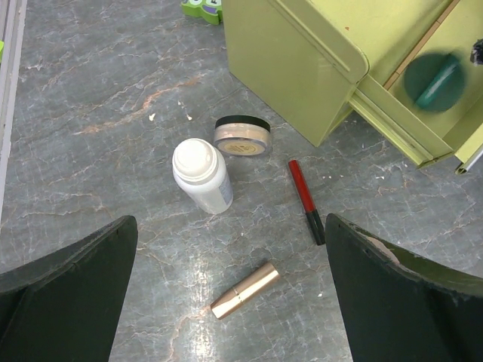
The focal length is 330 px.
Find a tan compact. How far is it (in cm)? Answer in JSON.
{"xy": [243, 136], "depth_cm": 33.5}
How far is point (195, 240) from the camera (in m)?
0.37
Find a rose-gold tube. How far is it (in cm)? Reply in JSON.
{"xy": [245, 289], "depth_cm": 34.0}
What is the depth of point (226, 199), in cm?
33.2
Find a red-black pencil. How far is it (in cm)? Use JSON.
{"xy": [306, 200], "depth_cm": 36.5}
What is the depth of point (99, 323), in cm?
10.5
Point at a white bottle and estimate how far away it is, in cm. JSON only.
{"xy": [203, 176], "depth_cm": 24.3}
